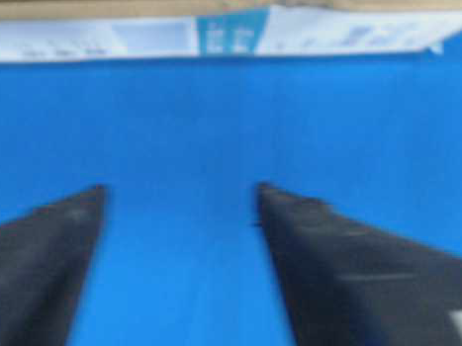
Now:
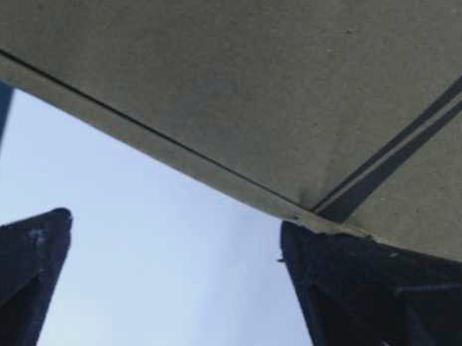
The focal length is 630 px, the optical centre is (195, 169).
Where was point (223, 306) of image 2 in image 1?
out of view
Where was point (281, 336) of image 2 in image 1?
out of view
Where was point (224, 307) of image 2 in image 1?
out of view
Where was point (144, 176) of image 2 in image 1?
out of view
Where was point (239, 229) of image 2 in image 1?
out of view
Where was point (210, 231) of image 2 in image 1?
out of view
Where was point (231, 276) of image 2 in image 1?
out of view
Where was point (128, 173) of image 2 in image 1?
out of view
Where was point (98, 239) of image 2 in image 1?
out of view
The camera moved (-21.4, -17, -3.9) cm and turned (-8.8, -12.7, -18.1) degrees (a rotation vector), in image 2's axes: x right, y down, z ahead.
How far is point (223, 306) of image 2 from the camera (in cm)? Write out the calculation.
In image 1: out of view, so can't triangulate
Estimated depth ≈ 36.9 cm
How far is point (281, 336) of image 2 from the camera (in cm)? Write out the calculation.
In image 1: out of view, so can't triangulate
Estimated depth ≈ 36.6 cm
